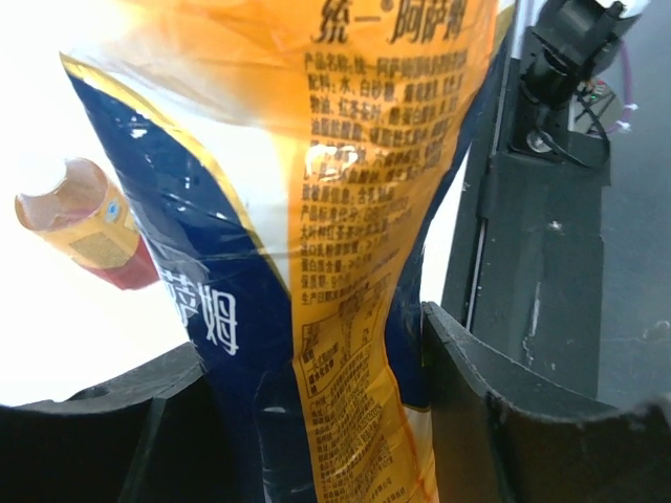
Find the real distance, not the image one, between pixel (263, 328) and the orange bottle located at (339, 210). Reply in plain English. Approximately 2.3cm.
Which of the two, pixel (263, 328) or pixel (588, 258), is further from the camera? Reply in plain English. That would be pixel (588, 258).
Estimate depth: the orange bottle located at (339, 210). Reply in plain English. Its depth is about 6.7cm.
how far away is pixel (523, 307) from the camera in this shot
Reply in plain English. 45.4cm.
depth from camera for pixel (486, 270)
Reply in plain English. 47.0cm or so.
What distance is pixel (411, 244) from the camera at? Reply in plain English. 8.3cm from the camera.
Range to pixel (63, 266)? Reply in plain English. Depth: 45.7cm.
